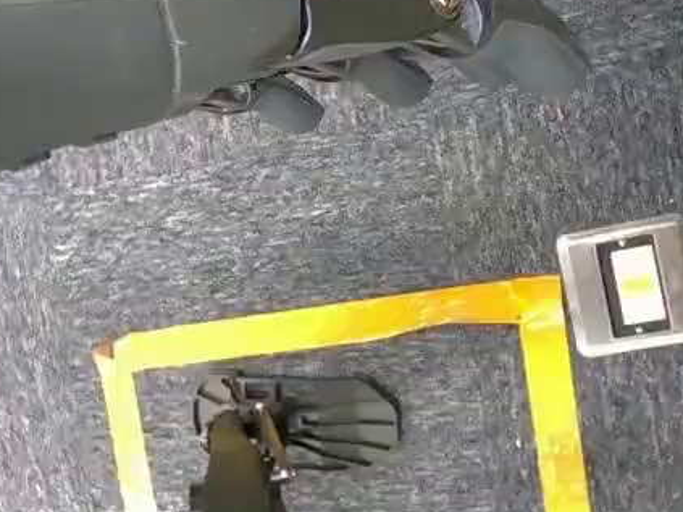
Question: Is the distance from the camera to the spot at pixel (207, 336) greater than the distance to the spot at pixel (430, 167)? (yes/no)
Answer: yes

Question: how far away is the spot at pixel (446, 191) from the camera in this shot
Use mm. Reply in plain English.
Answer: Estimated at 687 mm.

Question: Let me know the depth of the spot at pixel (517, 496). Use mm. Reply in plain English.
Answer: 690 mm.

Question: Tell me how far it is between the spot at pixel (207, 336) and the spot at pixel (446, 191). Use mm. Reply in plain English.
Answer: My estimate is 315 mm.

